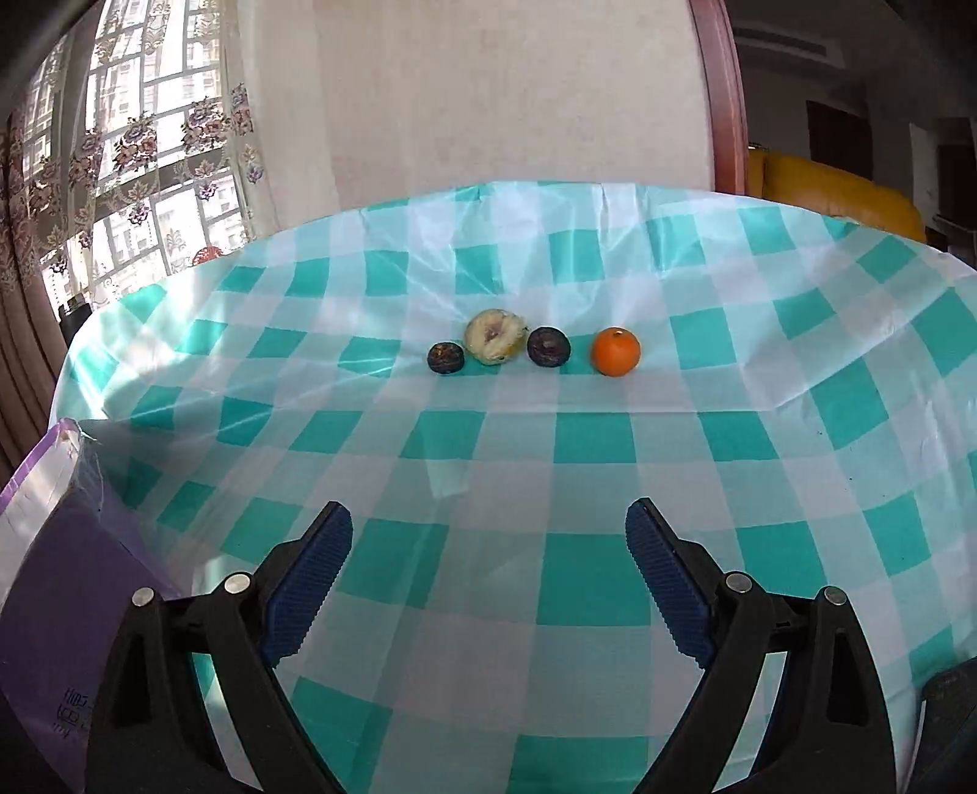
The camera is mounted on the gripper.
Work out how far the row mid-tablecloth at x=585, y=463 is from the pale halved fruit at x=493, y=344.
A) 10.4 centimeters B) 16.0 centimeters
B
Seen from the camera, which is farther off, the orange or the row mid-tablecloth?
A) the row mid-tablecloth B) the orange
B
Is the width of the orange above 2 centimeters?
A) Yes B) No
A
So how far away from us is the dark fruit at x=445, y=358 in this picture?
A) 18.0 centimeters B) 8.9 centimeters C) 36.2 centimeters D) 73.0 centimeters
C
